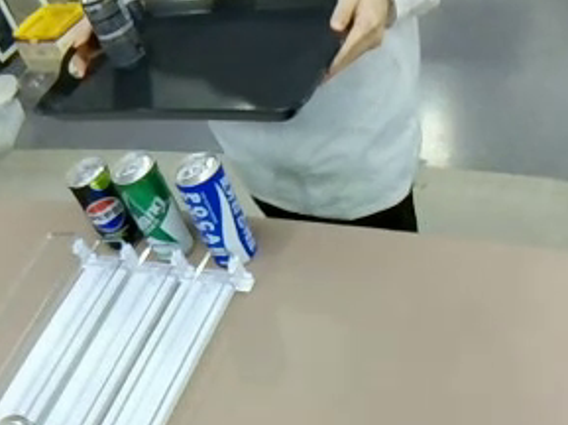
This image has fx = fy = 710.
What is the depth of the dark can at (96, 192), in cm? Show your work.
Actual size ≈ 10.5 cm
Edges: (81, 162), (120, 241)
Apparent size = √((120 - 81)² + (241 - 162)²) = 88 px
Depth = focal length · actual size / apparent size = 710 · 10.5 / 88 = 84.7 cm
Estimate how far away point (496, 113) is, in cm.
225.4
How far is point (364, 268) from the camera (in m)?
0.739
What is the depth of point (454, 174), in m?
2.120
